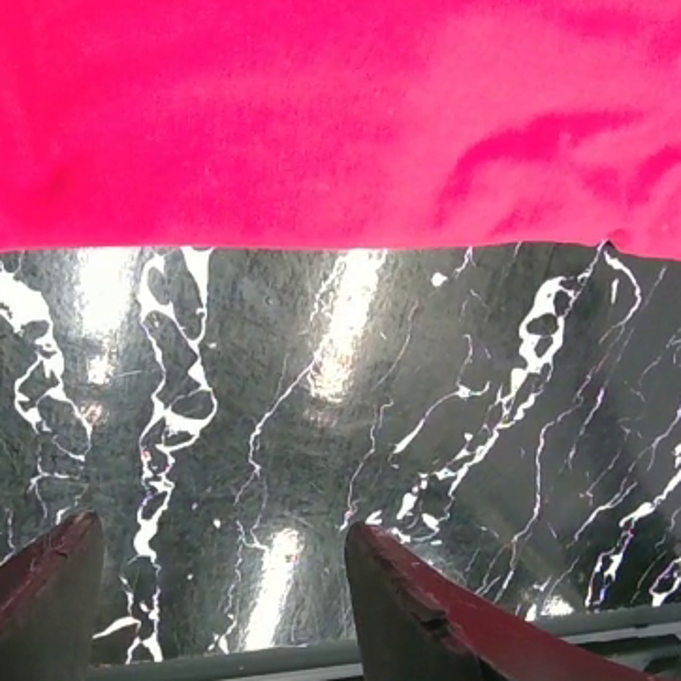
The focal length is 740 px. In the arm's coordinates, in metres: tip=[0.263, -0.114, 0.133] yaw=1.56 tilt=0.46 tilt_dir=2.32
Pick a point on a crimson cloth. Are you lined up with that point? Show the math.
Crimson cloth: pixel (651, 119)
Where the gripper would land: (106, 314)
Offset right in the picture ≈ 0.196 m
Offset up in the picture ≈ 0.057 m
Picture right, in the arm's axes = (cos(yaw), sin(yaw)) = (cos(1.56), sin(1.56)) = (0.011, 1.000)
Picture up, in the arm's axes = (-sin(yaw), cos(yaw)) = (-1.000, 0.011)
Move = offset right × picture right + offset up × picture up = 0.196 × (0.011, 1.000) + 0.057 × (-1.000, 0.011) = (-0.055, 0.197) m
Target = tip + move = (0.263, -0.114) + (-0.055, 0.197) = (0.208, 0.083) m
Length of the move = √((-0.055)² + 0.197²) = 0.205 m
Lined up (within 0.02 m)? 0.205 ≥ 0.02, so no
